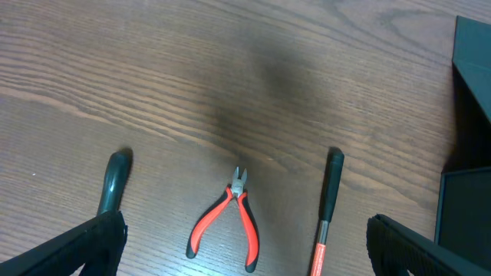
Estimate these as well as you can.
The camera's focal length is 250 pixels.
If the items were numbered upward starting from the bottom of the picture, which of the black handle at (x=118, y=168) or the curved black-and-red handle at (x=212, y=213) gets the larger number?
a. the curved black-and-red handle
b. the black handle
b
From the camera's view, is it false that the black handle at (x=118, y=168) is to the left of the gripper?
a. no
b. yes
a
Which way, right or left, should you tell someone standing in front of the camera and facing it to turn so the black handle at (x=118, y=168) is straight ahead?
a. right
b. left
a
